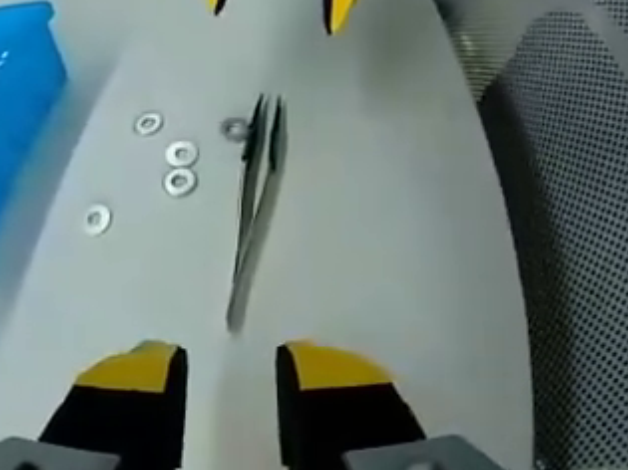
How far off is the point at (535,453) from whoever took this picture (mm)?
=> 158 mm
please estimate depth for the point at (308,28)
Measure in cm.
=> 24.8 cm
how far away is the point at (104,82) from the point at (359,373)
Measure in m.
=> 0.213 m
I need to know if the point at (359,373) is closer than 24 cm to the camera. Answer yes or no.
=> yes
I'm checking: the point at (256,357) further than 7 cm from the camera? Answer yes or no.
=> yes
